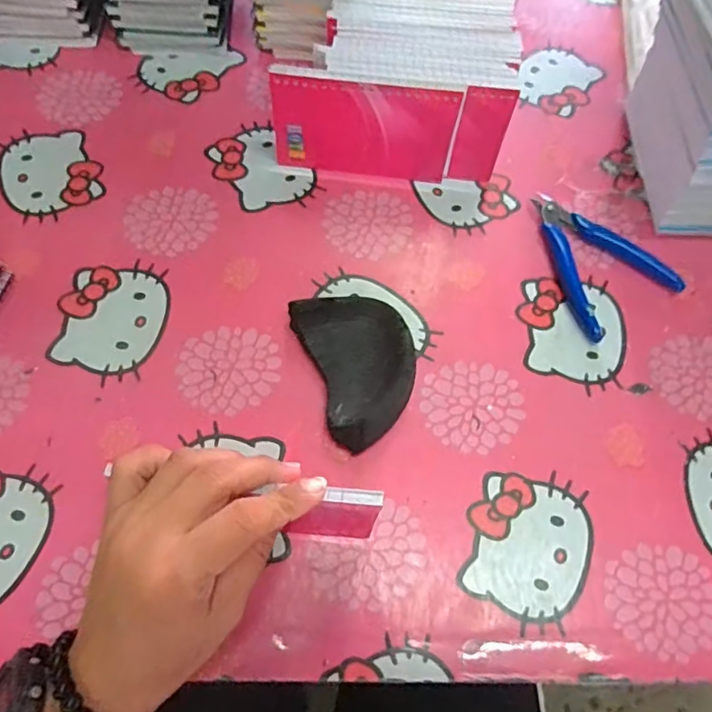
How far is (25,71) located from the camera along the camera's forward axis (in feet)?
1.54

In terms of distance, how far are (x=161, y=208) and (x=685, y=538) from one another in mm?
419

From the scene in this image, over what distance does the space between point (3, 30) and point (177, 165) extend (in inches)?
8.34

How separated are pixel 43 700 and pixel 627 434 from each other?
345mm

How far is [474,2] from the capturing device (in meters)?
0.41

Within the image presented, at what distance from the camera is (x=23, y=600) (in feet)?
1.00

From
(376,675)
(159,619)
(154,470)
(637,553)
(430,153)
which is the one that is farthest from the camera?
(430,153)

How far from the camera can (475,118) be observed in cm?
39.3

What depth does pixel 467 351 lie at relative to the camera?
0.38 meters

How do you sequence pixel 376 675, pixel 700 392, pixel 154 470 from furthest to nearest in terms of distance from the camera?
pixel 700 392, pixel 376 675, pixel 154 470

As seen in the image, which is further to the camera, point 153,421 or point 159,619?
point 153,421

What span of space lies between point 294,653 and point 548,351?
0.25 m

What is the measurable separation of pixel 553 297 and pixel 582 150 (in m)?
0.15

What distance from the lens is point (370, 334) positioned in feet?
1.18

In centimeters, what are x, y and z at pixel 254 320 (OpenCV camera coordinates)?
(-7.0, -2.4, 38.2)

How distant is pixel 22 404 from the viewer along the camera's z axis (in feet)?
1.15

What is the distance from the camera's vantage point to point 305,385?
361mm

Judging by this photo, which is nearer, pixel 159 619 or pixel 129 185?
pixel 159 619

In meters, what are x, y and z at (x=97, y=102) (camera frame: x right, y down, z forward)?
(-0.213, -0.208, 0.457)

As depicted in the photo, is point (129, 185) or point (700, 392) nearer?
point (700, 392)

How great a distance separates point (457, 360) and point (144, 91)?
1.135ft

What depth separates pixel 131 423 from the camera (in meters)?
0.35

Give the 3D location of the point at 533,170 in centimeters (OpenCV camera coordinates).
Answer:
(14.2, -14.9, 44.5)
